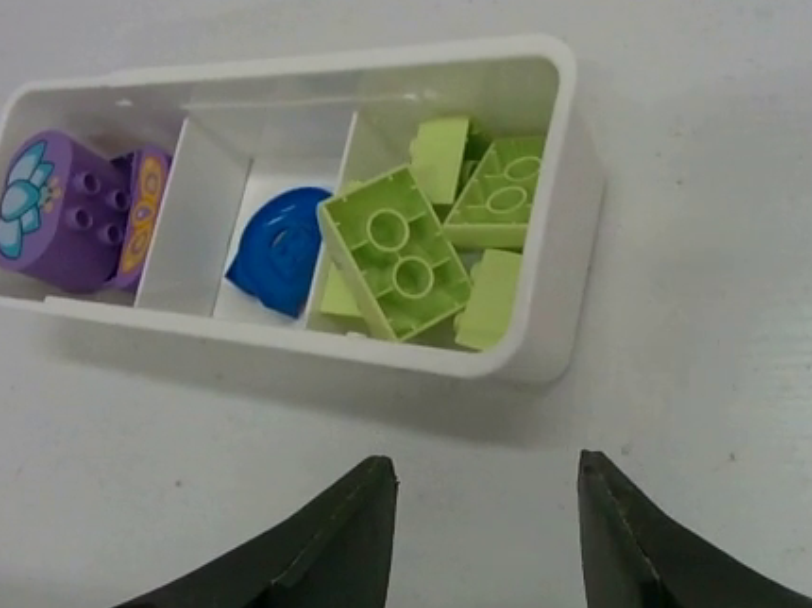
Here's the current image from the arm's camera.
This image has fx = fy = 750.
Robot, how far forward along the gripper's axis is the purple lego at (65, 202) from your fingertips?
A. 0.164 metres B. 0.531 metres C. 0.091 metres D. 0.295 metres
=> A
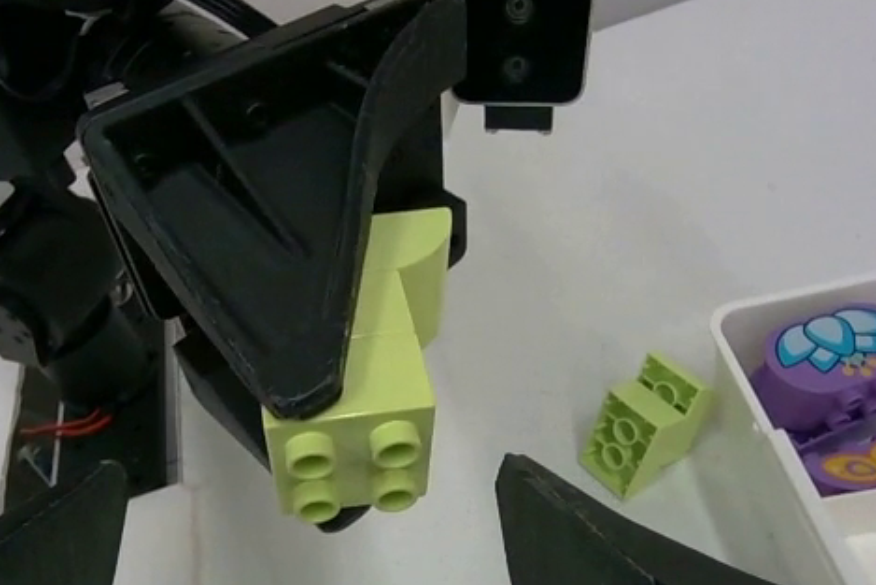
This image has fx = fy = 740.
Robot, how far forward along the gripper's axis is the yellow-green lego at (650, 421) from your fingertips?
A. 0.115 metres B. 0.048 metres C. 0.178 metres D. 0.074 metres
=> A
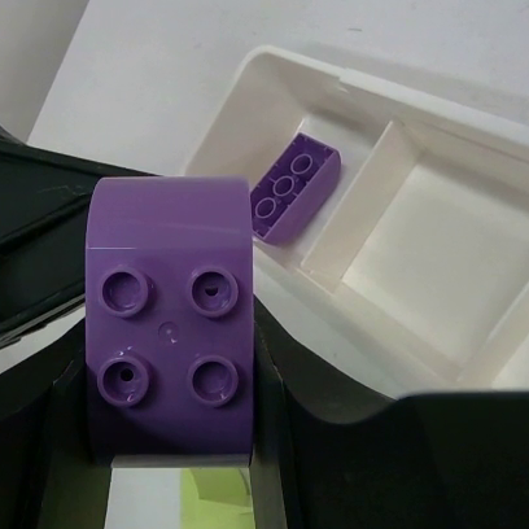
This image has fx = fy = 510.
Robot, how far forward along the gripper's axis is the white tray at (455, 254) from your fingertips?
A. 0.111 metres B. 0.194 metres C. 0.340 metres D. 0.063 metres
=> D
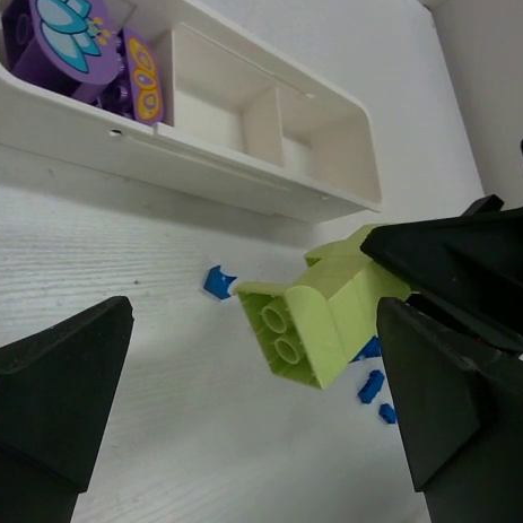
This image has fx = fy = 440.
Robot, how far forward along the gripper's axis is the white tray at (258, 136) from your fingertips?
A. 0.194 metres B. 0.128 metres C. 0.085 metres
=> A
